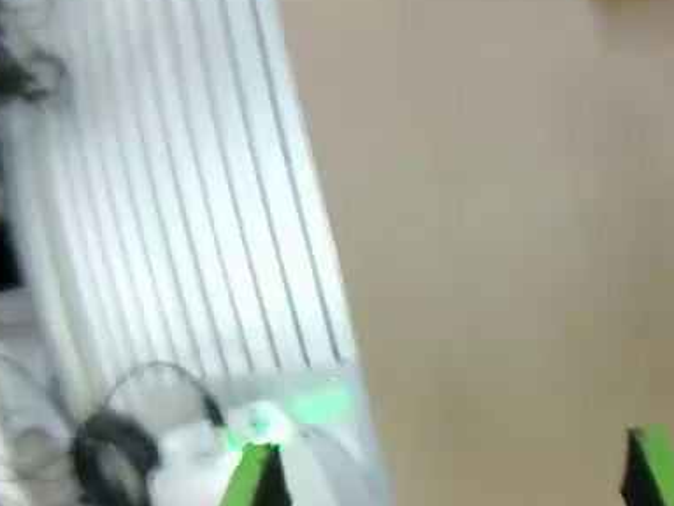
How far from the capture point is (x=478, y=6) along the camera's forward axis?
0.266m

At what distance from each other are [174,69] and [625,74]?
0.407m

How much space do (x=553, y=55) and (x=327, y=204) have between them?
0.436 feet

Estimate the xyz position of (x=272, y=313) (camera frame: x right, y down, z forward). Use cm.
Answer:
(-5.4, 5.0, 52.4)

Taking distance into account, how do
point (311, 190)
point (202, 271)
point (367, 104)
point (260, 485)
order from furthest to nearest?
1. point (202, 271)
2. point (311, 190)
3. point (367, 104)
4. point (260, 485)

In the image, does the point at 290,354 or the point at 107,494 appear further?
the point at 107,494

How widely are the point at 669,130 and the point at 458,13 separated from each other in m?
0.107

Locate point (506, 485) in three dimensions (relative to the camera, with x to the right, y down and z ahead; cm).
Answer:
(8.4, 11.9, 29.9)

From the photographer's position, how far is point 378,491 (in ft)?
1.595

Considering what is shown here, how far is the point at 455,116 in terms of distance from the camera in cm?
28.0

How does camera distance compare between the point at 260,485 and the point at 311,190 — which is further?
the point at 311,190

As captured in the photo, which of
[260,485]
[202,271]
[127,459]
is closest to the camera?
[260,485]

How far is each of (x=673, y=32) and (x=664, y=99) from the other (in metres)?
0.029

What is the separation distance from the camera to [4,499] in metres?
0.640

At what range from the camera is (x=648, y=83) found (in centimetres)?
23.5

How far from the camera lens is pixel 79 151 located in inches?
24.13

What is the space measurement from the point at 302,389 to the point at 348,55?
29.9 cm

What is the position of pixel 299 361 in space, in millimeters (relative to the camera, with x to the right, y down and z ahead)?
(-32, 88, 516)

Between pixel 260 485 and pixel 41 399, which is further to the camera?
pixel 41 399

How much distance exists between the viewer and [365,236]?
0.312 metres

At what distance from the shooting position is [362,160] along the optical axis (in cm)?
30.7

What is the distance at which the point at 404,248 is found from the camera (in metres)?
0.304

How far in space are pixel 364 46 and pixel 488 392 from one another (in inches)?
7.01
